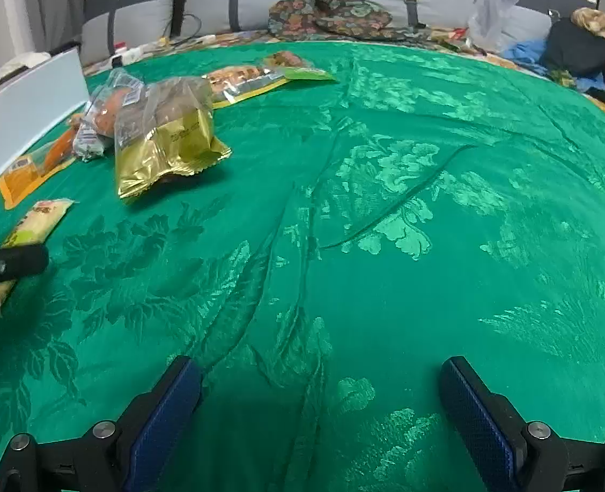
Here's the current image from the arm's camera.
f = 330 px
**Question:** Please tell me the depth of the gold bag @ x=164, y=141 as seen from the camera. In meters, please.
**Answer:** 0.177 meters.

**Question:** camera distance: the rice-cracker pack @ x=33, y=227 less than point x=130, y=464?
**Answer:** No.

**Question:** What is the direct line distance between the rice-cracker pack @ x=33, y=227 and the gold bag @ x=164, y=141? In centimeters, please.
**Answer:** 11.2 centimeters.

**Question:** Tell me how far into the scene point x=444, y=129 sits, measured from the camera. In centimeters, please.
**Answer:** 24.8 centimeters.

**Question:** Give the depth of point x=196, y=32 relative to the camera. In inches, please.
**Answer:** 43.9 inches.

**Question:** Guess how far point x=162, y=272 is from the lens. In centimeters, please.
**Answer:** 15.3 centimeters.

